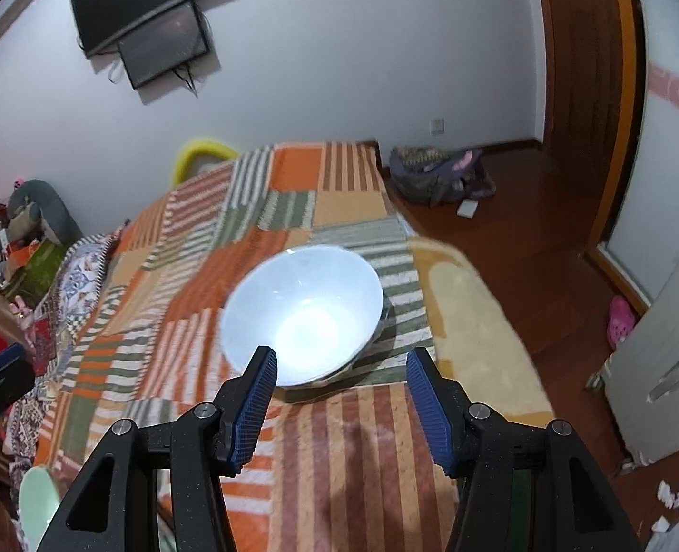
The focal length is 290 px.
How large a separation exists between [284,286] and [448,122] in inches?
64.29

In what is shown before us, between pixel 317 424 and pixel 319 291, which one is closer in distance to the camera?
pixel 317 424

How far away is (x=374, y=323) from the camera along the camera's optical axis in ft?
0.706

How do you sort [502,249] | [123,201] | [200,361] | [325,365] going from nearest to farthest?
[325,365] < [200,361] < [502,249] < [123,201]

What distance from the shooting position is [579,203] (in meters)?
1.175

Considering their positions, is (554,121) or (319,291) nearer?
(319,291)

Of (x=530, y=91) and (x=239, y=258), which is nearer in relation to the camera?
(x=239, y=258)

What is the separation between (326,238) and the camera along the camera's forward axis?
1.305 feet

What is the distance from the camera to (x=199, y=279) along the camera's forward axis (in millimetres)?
394

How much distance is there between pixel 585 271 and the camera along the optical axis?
2.954 ft

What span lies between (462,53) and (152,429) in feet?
6.025

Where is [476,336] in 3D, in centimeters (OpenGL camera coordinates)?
(12.6, -5.5, -24.6)

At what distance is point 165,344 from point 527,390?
392 millimetres

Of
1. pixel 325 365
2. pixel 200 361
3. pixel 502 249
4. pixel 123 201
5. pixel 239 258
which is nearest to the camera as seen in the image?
pixel 325 365

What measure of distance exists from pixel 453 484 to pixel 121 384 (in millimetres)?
393

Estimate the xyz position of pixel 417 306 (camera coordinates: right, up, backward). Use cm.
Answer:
(7.1, -2.8, -26.3)

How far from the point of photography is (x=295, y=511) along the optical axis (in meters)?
0.159

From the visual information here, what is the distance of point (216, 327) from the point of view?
29.6 cm

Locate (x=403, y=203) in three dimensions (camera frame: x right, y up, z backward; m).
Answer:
(0.320, 0.362, -1.418)

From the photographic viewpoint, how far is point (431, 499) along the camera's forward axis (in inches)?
5.82

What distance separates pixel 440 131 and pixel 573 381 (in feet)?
4.734

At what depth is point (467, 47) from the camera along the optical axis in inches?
45.12

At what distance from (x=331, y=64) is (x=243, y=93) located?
1.426ft
